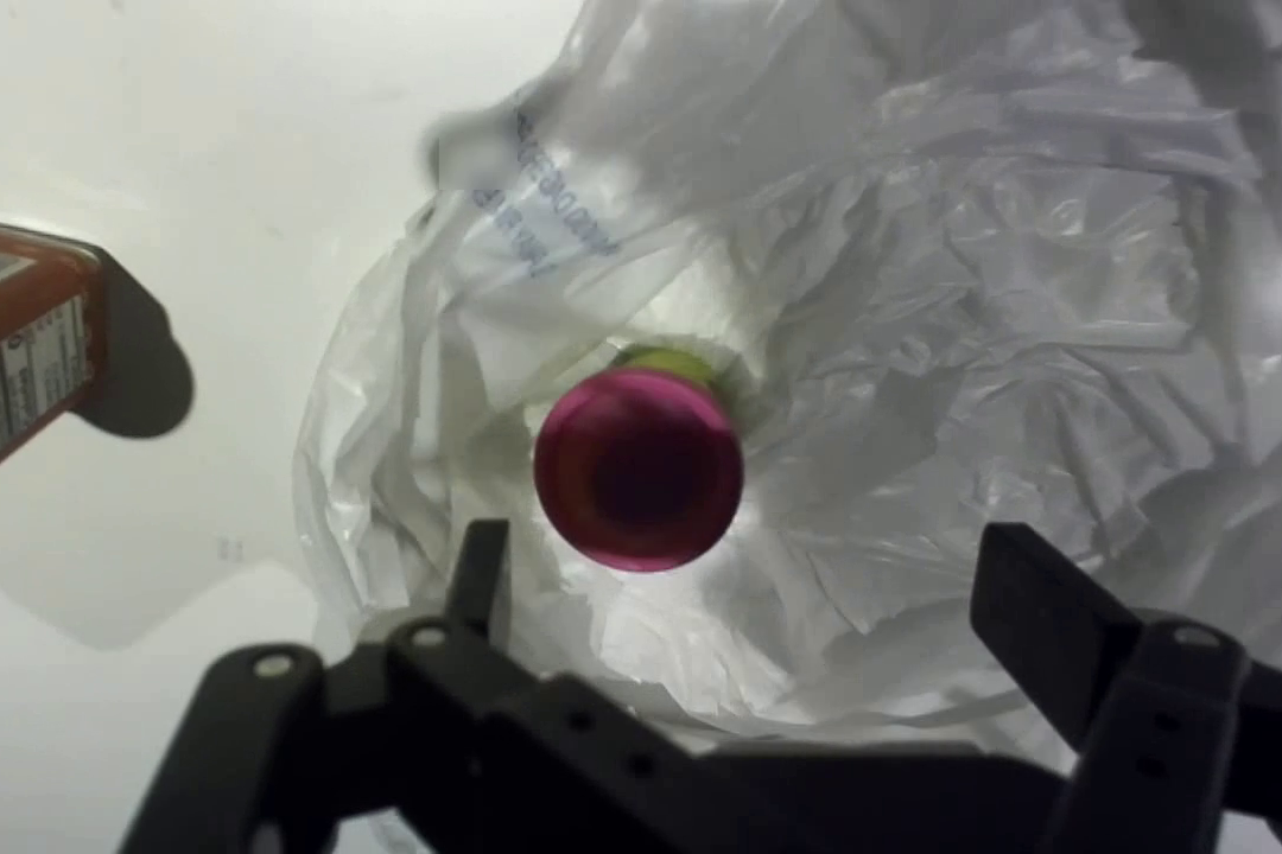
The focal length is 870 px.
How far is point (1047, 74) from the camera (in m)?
0.19
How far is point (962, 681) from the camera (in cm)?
28.7
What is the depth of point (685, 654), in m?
0.28
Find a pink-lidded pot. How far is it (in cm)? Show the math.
Position in the image: (636, 469)
Edges: (603, 370), (674, 568)
Size in the image = sqrt((674 - 603)**2 + (568 - 370)**2) = 210 px
True size ~ 5.2 cm
Distance = focal length * true size / size in the image = 870 * 5.2 / 210 = 21.5 cm
